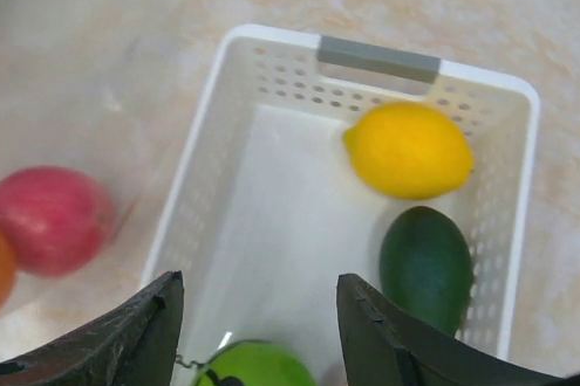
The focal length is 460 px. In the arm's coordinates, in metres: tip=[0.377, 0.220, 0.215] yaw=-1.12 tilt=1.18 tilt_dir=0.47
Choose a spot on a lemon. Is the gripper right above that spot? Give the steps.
Lemon: pixel (409, 150)
Where the gripper would land: (275, 327)
Offset right in the image: about 0.089 m
Offset up in the image: about 0.109 m
Image right, in the arm's axes = (cos(yaw), sin(yaw)) = (cos(-1.12), sin(-1.12)) = (0.436, -0.900)
Image up, in the arm's axes = (-sin(yaw), cos(yaw)) = (0.900, 0.436)
Move = offset right * image right + offset up * image up = 0.089 * (0.436, -0.900) + 0.109 * (0.900, 0.436) = (0.137, -0.033) m
New position = tip + move = (0.377, 0.220) + (0.137, -0.033) = (0.514, 0.187) m
Distance to move = sqrt(0.137^2 + (-0.033)^2) = 0.141 m
Lined up (within 0.02 m)? 0.141 >= 0.02, so no
